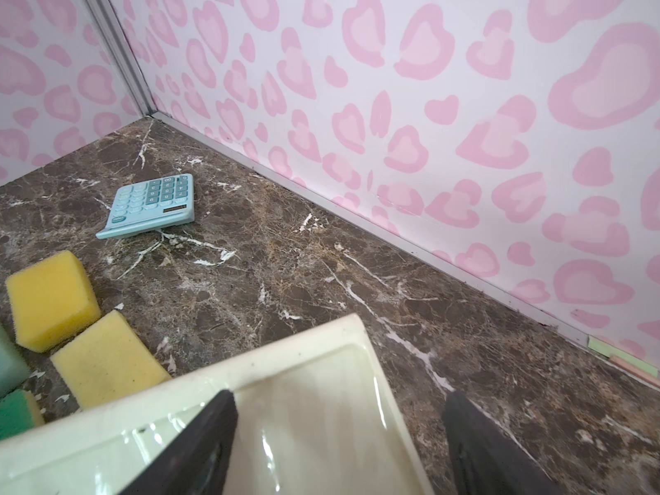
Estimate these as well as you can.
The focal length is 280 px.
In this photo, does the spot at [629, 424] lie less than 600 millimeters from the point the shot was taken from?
yes

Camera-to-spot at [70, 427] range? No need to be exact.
roughly 99 millimeters

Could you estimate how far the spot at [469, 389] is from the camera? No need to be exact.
roughly 309 millimeters

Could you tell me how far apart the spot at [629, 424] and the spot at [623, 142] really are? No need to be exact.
roughly 277 millimeters

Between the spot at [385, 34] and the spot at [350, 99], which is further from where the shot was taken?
the spot at [350, 99]

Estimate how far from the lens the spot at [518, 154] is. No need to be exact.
roughly 292 millimeters

